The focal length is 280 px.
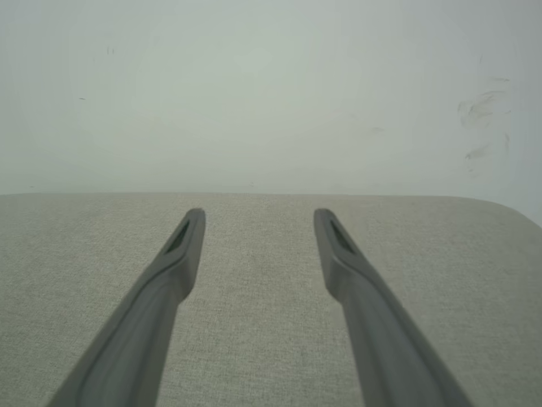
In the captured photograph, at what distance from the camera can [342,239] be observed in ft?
0.30

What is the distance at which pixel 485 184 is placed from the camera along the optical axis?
1.983 ft

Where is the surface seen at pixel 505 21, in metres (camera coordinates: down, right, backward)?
(-0.310, 0.400, -0.460)

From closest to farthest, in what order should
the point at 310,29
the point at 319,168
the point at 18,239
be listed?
the point at 18,239 < the point at 310,29 < the point at 319,168

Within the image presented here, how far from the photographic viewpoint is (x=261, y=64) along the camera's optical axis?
1.730ft

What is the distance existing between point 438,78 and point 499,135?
17.7cm

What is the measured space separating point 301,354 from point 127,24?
24.82 inches

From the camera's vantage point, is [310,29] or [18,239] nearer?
[18,239]

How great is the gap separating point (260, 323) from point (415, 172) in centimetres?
50.8

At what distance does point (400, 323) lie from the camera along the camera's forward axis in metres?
0.07

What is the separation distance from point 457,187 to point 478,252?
332 millimetres

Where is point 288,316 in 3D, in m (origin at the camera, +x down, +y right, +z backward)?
(0.106, 0.016, -0.261)

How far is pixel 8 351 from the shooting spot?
9.15 inches

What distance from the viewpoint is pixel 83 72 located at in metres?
0.56

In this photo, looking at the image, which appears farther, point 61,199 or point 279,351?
point 61,199

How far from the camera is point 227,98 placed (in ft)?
1.85

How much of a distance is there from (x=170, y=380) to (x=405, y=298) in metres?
0.23

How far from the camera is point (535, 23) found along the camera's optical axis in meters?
0.46

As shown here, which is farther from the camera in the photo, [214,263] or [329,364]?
[214,263]

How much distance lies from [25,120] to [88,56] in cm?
26.2

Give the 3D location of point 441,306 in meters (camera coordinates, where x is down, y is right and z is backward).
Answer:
(0.100, 0.164, -0.270)

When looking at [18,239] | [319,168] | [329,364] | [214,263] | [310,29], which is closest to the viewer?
[329,364]

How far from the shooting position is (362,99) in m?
0.54
